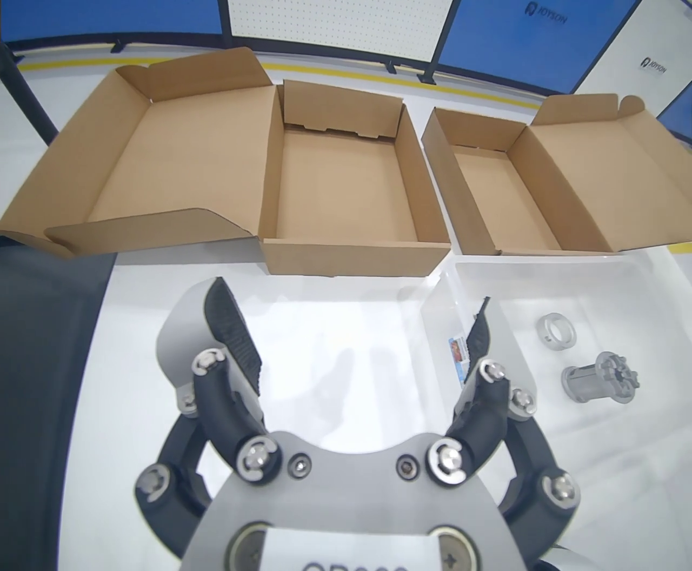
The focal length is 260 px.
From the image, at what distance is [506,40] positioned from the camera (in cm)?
165.2

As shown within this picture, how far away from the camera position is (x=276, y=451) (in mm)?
61

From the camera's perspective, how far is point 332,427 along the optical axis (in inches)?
10.03

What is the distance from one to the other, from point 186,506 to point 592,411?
0.440 m

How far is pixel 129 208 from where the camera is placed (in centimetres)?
29.3

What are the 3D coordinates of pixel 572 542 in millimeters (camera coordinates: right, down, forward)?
(237, 266, 229)

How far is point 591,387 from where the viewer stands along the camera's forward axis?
28.4 cm

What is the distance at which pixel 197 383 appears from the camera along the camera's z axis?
7.6 cm

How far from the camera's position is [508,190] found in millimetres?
470

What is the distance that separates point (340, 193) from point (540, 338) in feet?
1.150

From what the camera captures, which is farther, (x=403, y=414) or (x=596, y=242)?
(x=596, y=242)

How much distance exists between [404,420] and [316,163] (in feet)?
1.282

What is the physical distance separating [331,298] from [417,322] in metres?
0.110

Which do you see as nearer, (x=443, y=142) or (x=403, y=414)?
(x=403, y=414)

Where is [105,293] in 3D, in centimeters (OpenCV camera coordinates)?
(-26.8, 0.8, 27.7)

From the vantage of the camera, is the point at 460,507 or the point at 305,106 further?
the point at 305,106

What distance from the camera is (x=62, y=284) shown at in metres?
0.274
